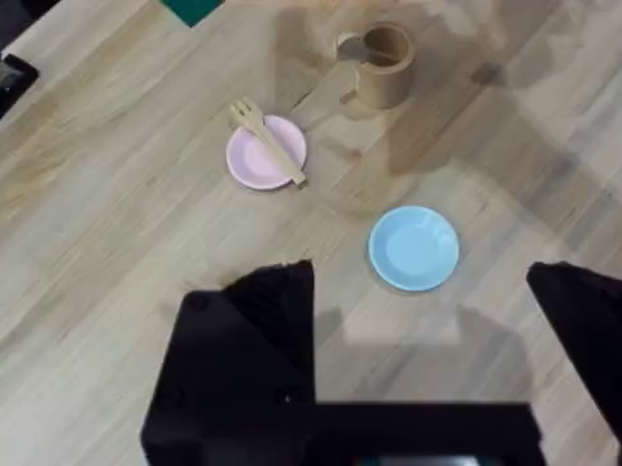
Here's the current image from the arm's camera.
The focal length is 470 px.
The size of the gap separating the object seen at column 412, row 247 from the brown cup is 11 centimeters.
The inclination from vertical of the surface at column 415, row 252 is 89°.
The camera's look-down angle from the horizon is 71°.
